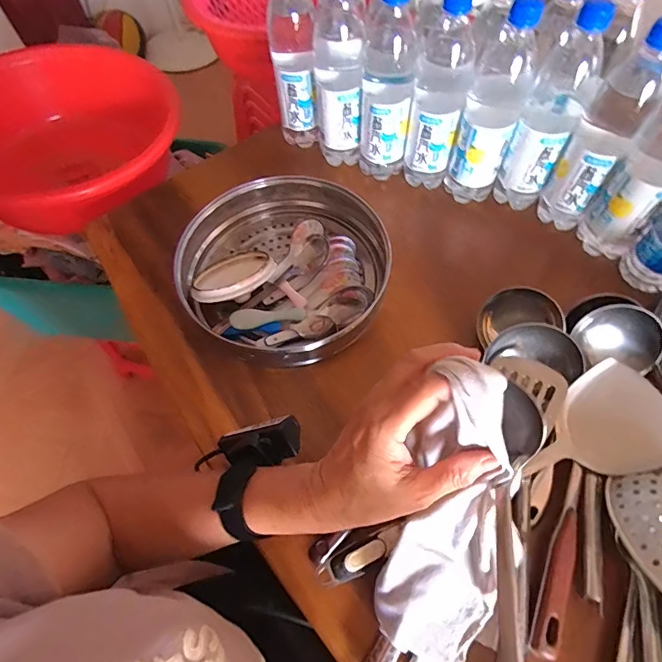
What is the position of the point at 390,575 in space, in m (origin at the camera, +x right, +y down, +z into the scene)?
(0.049, 0.198, 0.351)

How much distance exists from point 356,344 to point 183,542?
260 millimetres

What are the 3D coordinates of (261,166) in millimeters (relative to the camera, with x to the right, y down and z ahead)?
(-109, -261, 668)

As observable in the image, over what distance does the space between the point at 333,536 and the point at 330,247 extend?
32.0 centimetres

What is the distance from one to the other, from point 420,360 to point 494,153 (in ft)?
1.194

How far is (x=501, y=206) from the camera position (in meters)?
0.603

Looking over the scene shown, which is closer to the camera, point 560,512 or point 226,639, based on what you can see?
point 226,639

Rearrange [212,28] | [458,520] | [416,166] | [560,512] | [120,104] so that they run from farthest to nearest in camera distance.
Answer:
1. [120,104]
2. [212,28]
3. [416,166]
4. [560,512]
5. [458,520]

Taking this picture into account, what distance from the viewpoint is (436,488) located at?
27.9 centimetres

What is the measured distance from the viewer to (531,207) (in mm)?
587

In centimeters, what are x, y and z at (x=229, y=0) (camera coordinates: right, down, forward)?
(-20.3, -66.3, 83.8)

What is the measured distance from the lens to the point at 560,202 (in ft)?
1.749

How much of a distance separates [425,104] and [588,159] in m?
0.213

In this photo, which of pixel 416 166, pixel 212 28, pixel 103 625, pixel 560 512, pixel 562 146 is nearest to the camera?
pixel 103 625

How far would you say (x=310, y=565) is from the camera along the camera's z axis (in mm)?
395

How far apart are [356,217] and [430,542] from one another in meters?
0.374

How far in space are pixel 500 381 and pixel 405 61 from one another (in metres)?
0.408

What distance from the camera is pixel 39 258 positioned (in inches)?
31.91

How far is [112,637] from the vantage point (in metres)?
0.218

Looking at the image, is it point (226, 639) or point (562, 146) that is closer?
point (226, 639)

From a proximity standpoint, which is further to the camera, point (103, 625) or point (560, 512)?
point (560, 512)

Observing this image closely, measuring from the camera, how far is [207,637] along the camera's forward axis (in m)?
0.259

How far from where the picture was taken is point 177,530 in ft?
1.119
